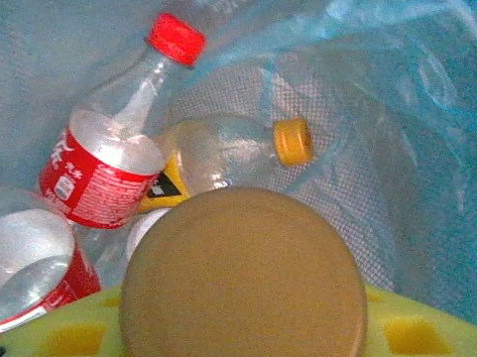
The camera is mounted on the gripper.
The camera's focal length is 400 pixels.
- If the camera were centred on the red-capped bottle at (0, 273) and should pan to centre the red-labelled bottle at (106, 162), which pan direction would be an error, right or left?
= left
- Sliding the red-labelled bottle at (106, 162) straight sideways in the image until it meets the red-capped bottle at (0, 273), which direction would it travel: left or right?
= left
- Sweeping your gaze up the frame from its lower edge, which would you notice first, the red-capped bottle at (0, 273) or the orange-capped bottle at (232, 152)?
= the red-capped bottle
